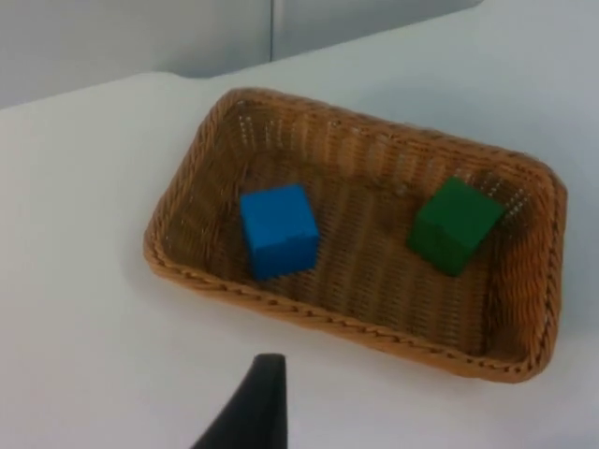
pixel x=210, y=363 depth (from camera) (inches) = 17.0
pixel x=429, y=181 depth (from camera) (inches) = 19.6
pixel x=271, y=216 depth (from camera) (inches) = 16.9
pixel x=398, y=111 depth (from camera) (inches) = 22.8
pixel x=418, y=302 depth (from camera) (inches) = 18.0
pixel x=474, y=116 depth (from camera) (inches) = 22.9
